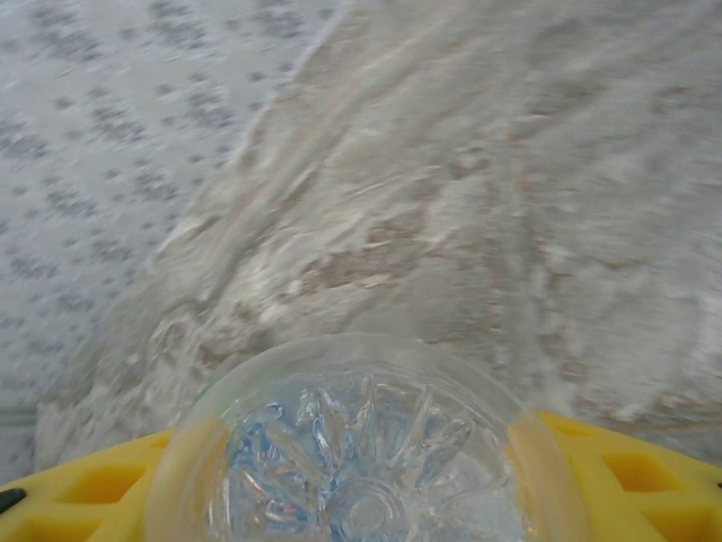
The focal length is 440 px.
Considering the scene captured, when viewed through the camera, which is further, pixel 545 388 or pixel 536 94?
pixel 536 94

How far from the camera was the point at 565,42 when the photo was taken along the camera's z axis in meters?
0.244

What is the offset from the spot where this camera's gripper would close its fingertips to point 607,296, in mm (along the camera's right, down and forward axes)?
(114, -24, 112)

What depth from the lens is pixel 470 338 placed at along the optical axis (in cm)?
24.7

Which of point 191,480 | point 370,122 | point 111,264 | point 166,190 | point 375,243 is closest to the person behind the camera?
point 191,480

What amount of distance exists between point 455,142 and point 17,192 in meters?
0.438

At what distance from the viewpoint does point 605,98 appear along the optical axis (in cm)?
22.4

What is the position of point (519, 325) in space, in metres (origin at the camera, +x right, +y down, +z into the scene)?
(0.082, 0.028, 0.230)

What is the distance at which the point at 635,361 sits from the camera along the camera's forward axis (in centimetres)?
19.3

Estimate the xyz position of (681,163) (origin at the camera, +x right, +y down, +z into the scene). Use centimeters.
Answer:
(14.4, -4.9, 19.6)

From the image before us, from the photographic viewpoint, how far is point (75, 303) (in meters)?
0.595

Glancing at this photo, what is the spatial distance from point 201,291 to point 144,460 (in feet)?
1.304

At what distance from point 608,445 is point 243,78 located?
447mm

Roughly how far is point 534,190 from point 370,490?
200mm

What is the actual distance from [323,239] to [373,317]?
8.3 centimetres

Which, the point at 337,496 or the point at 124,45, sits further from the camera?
the point at 124,45

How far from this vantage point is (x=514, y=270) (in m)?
0.238

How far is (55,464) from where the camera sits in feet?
2.020

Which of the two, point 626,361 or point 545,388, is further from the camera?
point 545,388

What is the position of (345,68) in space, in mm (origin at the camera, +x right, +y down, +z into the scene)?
(-14, -170, 368)

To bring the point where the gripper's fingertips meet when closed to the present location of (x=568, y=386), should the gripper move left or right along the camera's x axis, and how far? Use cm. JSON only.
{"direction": "right", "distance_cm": 9.7}

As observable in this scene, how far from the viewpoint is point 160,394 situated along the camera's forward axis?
1.514 ft

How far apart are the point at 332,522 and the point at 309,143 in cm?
33.9

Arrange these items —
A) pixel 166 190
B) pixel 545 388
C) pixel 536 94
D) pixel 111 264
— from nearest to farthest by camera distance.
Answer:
1. pixel 545 388
2. pixel 536 94
3. pixel 166 190
4. pixel 111 264

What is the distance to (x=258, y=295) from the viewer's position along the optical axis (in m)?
0.383

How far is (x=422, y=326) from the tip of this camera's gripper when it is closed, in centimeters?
17.9

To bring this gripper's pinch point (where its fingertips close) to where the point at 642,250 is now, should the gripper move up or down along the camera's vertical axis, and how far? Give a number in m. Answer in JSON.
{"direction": "up", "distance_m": 0.045}
